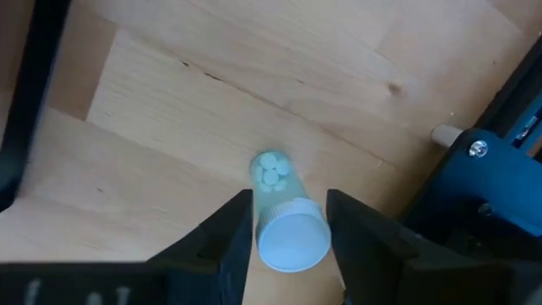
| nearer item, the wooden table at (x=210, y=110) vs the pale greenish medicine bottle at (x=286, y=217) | the pale greenish medicine bottle |
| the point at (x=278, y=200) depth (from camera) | 10.9 centimetres |
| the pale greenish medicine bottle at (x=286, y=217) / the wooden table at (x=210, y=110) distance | 6.9 centimetres |
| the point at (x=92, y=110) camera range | 12.7 centimetres |
